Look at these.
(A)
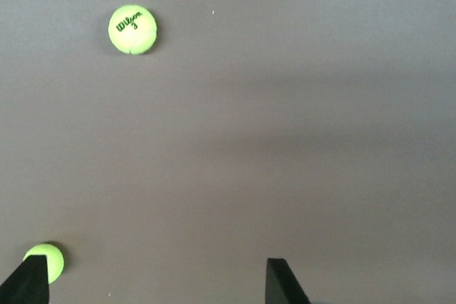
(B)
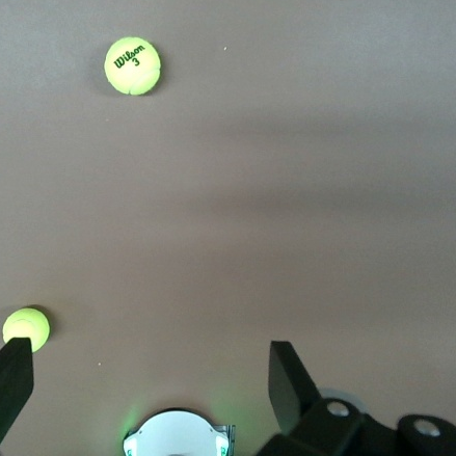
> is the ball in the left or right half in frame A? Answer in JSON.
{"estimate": "left"}
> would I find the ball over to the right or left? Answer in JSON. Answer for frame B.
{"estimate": "left"}
